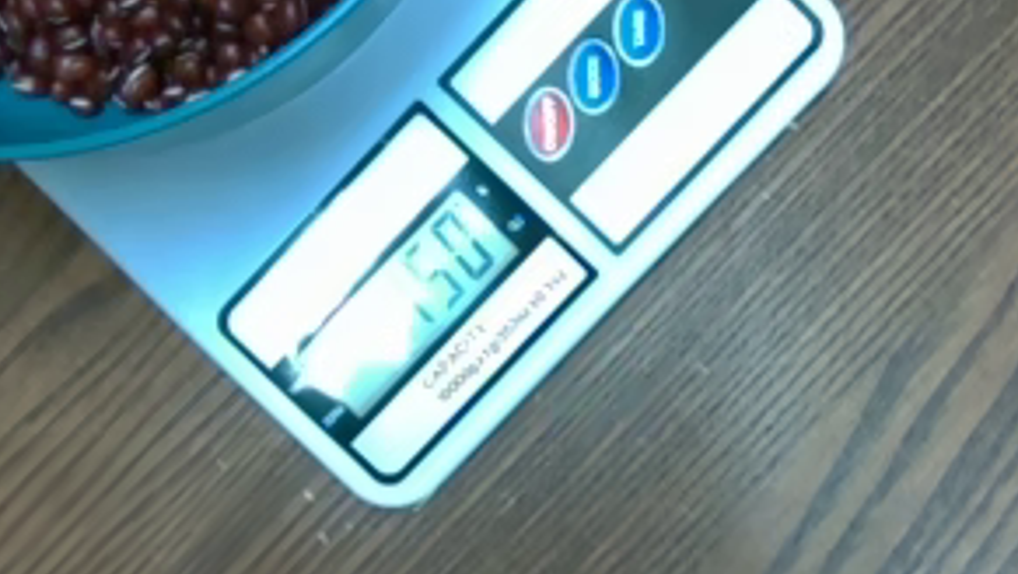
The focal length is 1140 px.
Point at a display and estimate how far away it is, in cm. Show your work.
Pixel: (453, 257)
Endpoints: (321, 394), (491, 218)
Size in the image = √((491 - 321)² + (394 - 218)²) = 245 px
Physical size ≈ 5.5 cm
Depth = focal length × physical size / size in the image = 1140 × 5.5 / 245 = 25.6 cm
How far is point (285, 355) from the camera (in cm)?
25.7
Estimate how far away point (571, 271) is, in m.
0.25
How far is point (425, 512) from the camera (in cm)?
27.1
